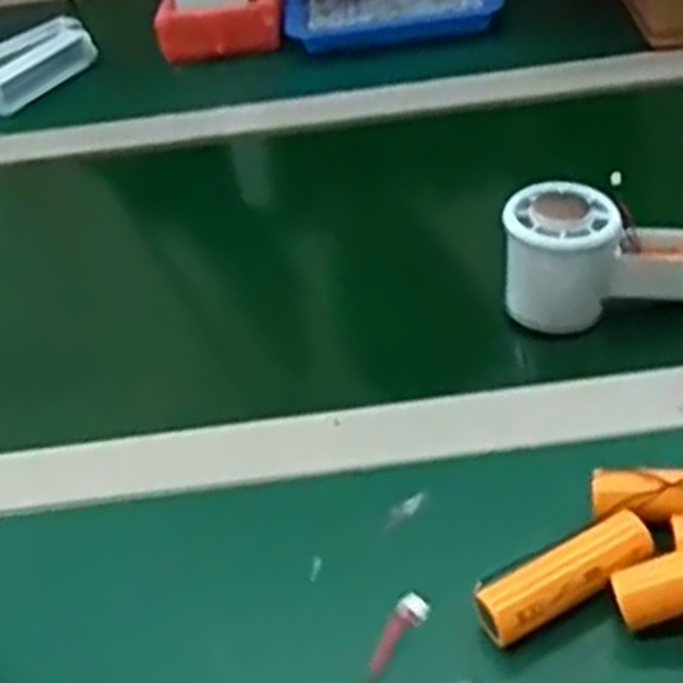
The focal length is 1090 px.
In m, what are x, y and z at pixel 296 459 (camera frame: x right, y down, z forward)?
(-0.021, 0.056, 0.524)

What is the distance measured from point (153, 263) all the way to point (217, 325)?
0.114 meters

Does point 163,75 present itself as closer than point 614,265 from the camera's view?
No

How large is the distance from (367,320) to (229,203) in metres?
0.222

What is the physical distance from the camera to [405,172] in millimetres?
1070

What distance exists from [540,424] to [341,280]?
0.637 meters

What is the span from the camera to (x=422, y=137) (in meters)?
1.036

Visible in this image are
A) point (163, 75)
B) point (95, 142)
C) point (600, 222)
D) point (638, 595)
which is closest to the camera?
point (638, 595)

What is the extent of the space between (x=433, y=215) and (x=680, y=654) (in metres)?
0.754

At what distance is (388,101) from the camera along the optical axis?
781mm

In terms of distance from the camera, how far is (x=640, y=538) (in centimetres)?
42.0

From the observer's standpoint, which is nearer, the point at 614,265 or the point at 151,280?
the point at 614,265

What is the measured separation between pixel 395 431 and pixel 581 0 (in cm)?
44.4

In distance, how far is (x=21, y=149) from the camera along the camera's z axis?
0.797 metres

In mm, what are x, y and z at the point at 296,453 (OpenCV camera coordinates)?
(-21, 53, 524)

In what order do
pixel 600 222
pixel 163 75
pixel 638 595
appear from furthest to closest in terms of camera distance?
pixel 163 75 → pixel 600 222 → pixel 638 595

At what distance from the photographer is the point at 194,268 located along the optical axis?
3.603 feet

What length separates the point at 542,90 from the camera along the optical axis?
77.4cm

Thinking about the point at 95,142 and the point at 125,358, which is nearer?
the point at 95,142

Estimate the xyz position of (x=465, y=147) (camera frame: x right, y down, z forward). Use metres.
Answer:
(0.123, -0.191, 1.057)

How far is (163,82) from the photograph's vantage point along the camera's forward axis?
900mm

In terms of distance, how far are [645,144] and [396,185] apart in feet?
0.839

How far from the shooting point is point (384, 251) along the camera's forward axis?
1131 millimetres
